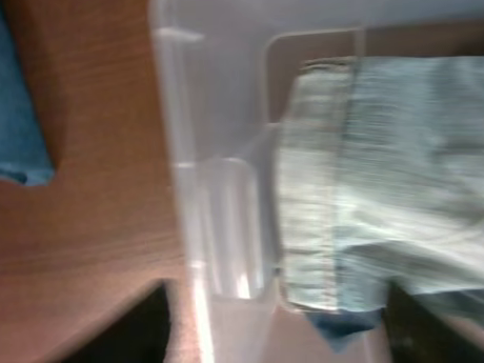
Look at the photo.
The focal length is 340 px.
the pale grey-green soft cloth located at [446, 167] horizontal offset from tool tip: 8.5 cm to the right
